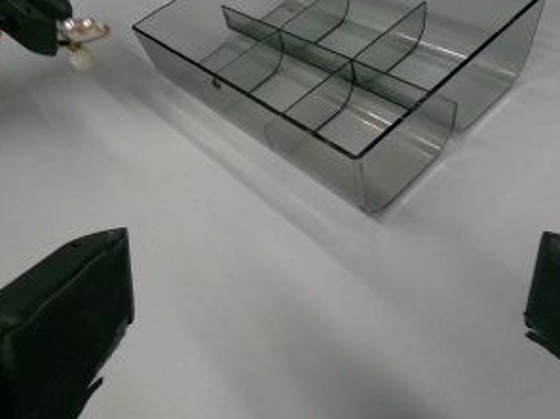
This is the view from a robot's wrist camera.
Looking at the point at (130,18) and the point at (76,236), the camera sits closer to the point at (76,236).
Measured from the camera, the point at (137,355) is seventeen centimetres away.
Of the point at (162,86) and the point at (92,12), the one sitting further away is the point at (92,12).
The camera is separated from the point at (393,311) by sixteen centimetres.
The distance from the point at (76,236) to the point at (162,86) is twelve centimetres.
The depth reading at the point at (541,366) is thirteen centimetres.
